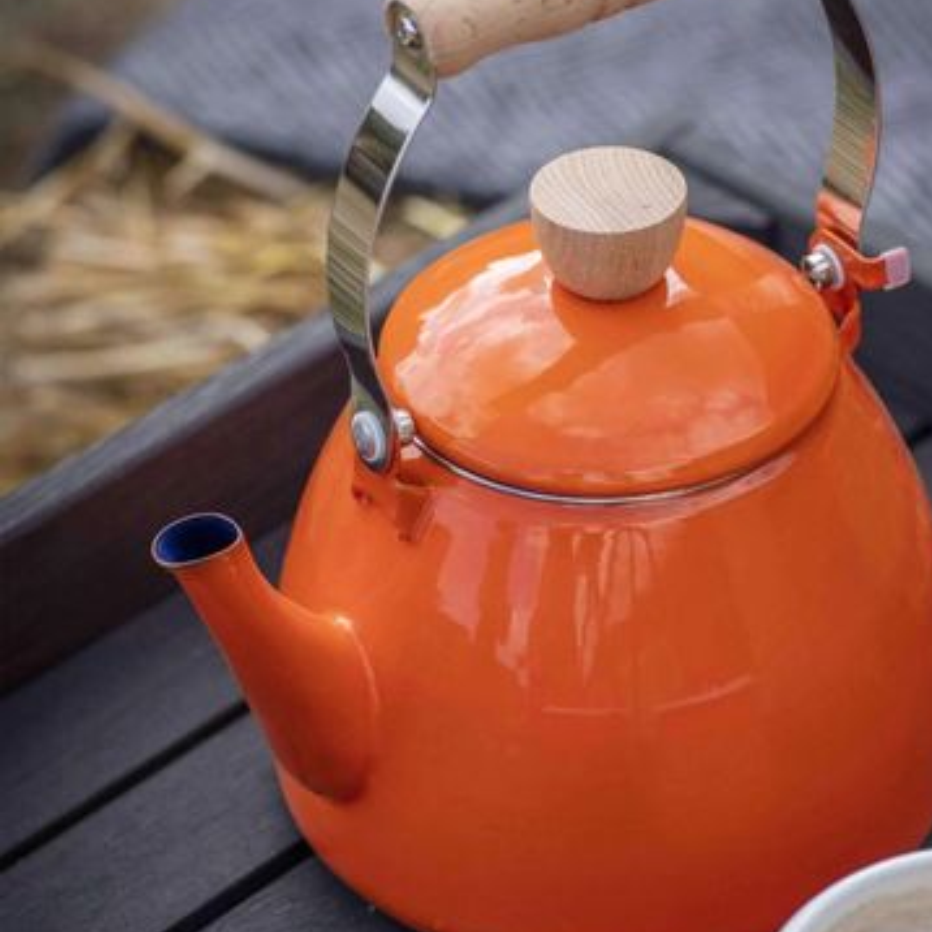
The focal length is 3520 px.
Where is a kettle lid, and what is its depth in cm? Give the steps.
Location: (610, 339)
Edge pixels: (381, 350), (834, 339)
Span in pixels = √((834 − 381)² + (350 − 339)²) = 453 px
Actual span ≈ 10.5 cm
Distance = focal length × actual span / span in pixels = 3520 × 10.5 / 453 = 81.6 cm
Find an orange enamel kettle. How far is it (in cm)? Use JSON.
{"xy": [600, 519], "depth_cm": 80.4}
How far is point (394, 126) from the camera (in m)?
0.76
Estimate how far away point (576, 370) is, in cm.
81.0
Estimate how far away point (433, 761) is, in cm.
83.0
